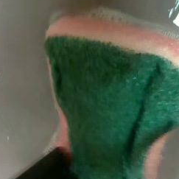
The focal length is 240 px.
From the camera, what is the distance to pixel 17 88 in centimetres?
10.5

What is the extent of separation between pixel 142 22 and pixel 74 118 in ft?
0.14

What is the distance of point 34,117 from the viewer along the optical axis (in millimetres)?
110

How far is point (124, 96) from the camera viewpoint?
68mm

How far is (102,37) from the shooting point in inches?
2.54

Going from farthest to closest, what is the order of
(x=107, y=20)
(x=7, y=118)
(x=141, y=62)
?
(x=7, y=118) → (x=107, y=20) → (x=141, y=62)

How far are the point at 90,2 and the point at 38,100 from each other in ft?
0.15

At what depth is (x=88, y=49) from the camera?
0.07 meters

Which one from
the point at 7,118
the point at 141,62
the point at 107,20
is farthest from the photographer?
the point at 7,118

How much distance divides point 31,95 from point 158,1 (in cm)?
6.4

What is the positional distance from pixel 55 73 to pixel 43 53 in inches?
1.09

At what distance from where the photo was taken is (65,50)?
0.07m

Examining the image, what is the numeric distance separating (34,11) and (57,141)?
56 millimetres

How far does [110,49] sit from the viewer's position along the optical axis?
6.4 cm

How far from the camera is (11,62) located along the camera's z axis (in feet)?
0.33

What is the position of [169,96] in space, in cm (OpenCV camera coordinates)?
(2.3, 0.2, 6.6)

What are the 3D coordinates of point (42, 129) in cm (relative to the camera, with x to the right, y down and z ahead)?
(-2.0, 1.8, 11.2)

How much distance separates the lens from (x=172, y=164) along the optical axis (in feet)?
0.35

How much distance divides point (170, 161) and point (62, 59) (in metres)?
0.07

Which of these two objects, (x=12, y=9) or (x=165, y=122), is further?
(x=12, y=9)

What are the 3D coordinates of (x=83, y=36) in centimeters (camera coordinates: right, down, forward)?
(-0.1, -1.4, 6.5)

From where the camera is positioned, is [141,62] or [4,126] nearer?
[141,62]

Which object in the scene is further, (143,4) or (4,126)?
(4,126)
